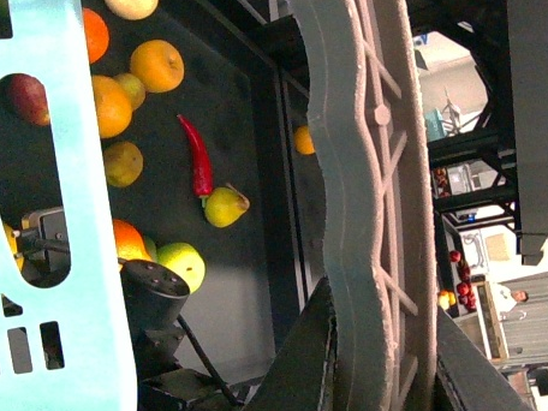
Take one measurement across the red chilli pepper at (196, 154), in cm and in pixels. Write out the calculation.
True span ≈ 13.4 cm
Opposite edges: (190, 123), (206, 196)
Apparent span = sqrt((206 - 190)^2 + (196 - 123)^2) = 75 px
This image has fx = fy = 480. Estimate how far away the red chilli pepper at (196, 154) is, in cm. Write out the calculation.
Distance = focal length * true span / apparent span = 480 * 13.4 / 75 = 85.8 cm
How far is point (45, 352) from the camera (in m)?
0.246
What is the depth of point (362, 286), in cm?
6.7
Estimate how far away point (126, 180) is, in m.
0.660
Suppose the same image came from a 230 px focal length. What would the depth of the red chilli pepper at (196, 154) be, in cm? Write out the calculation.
Distance = focal length * true span / apparent span = 230 * 13.4 / 75 = 41.1 cm
